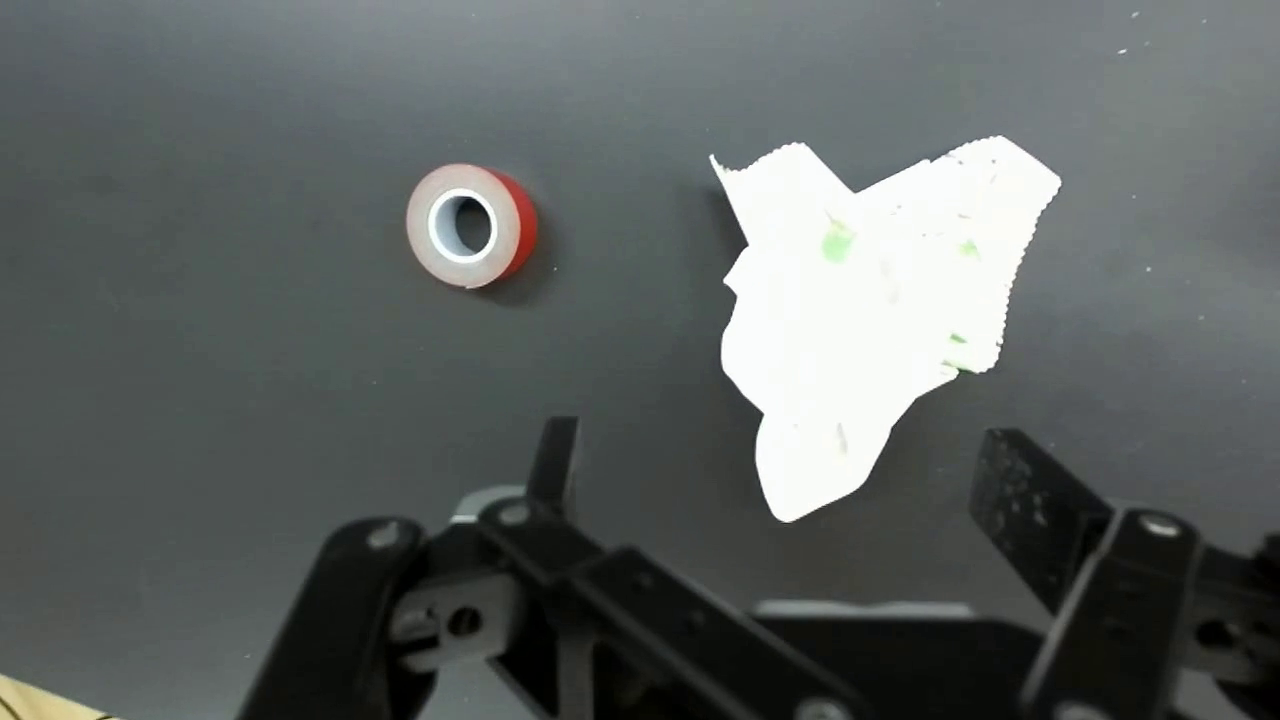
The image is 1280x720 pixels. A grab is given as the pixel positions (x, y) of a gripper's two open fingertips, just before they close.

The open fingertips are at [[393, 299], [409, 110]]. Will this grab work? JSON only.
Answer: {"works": false, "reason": "slips"}

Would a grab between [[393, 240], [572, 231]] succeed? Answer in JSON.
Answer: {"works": true}

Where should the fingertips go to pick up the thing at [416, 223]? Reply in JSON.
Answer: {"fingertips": [[468, 142], [492, 306]]}

